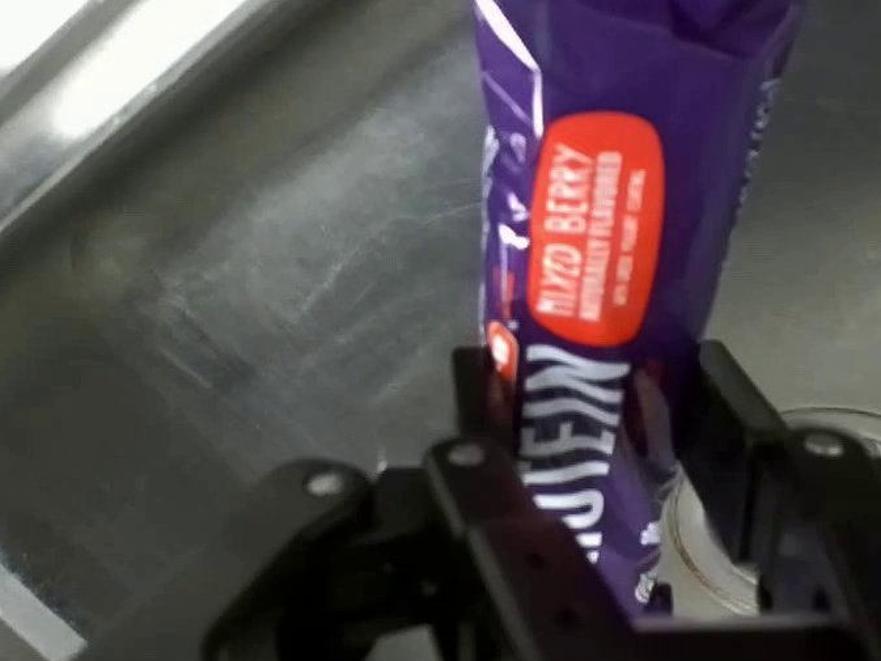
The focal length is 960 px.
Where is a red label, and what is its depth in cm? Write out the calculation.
Position in the image: (596, 216)
Edge pixels: (532, 222), (658, 234)
Size in pixels = √((658 − 532)² + (234 − 222)²) = 127 px
Real size ≈ 1.8 cm
Distance from the camera = focal length × real size / size in pixels = 960 × 1.8 / 127 = 13.6 cm
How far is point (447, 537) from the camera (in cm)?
11.9
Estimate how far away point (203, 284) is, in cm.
35.4
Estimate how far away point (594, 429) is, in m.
0.16
